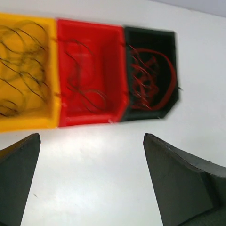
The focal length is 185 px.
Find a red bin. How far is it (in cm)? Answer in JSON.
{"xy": [90, 120], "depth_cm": 34.4}
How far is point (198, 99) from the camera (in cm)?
49.3
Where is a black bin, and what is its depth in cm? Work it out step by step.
Location: (149, 113)
Endpoints: (149, 118), (152, 30)
Size in pixels = √((152 − 149)² + (118 − 30)²) = 88 px
Real size ≈ 17.7 cm
Depth = focal length × real size ÷ size in pixels = 185 × 17.7 ÷ 88 = 37.2 cm
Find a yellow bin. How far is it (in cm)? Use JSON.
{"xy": [13, 123], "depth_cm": 29.9}
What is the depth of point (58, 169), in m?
0.364
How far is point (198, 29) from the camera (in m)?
0.501
